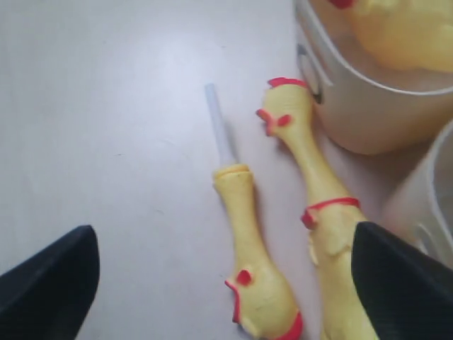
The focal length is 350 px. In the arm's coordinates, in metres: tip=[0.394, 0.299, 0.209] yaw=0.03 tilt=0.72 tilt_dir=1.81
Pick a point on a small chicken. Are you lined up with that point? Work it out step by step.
Small chicken: pixel (255, 262)
Spot straight below the gripper: (259, 269)
Offset right in the picture ≈ -0.005 m
Offset up in the picture ≈ 0.006 m
Picture right, in the arm's axes = (cos(yaw), sin(yaw)) = (cos(0.03), sin(0.03)) = (1.000, 0.030)
Picture up, in the arm's axes = (-sin(yaw), cos(yaw)) = (-0.030, 1.000)
Move = offset right · picture right + offset up · picture up = -0.005 · (1.000, 0.030) + 0.006 · (-0.030, 1.000) = (-0.005, 0.006) m
Target = tip + move = (0.394, 0.299) + (-0.005, 0.006) = (0.389, 0.305) m
Length of the move = √((-0.005)² + 0.006²) = 0.008 m
Lined up (within 0.02 m)? 0.008 < 0.02, so yes
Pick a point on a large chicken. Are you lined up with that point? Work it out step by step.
Large chicken: pixel (318, 184)
Spot straight below the gripper: (259, 269)
Offset right in the picture ≈ 0.051 m
Offset up in the picture ≈ 0.068 m
Picture right, in the arm's axes = (cos(yaw), sin(yaw)) = (cos(0.03), sin(0.03)) = (1.000, 0.030)
Picture up, in the arm's axes = (-sin(yaw), cos(yaw)) = (-0.030, 1.000)
Move = offset right · picture right + offset up · picture up = 0.051 · (1.000, 0.030) + 0.068 · (-0.030, 1.000) = (0.049, 0.070) m
Target = tip + move = (0.394, 0.299) + (0.049, 0.070) = (0.443, 0.369) m
Length of the move = √(0.049² + 0.070²) = 0.085 m
Lined up (within 0.02 m)? 0.085 ≥ 0.02, so no
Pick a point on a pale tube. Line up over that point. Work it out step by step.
Pale tube: pixel (220, 124)
Spot straight below the gripper: (259, 269)
Offset right in the picture ≈ -0.043 m
Offset up in the picture ≈ 0.154 m
Picture right, in the arm's axes = (cos(yaw), sin(yaw)) = (cos(0.03), sin(0.03)) = (1.000, 0.030)
Picture up, in the arm's axes = (-sin(yaw), cos(yaw)) = (-0.030, 1.000)
Move = offset right · picture right + offset up · picture up = -0.043 · (1.000, 0.030) + 0.154 · (-0.030, 1.000) = (-0.048, 0.153) m
Target = tip + move = (0.394, 0.299) + (-0.048, 0.153) = (0.346, 0.452) m
Length of the move = √((-0.048)² + 0.153²) = 0.160 m
Lined up before the move (within 0.02 m)? 0.160 ≥ 0.02, so no
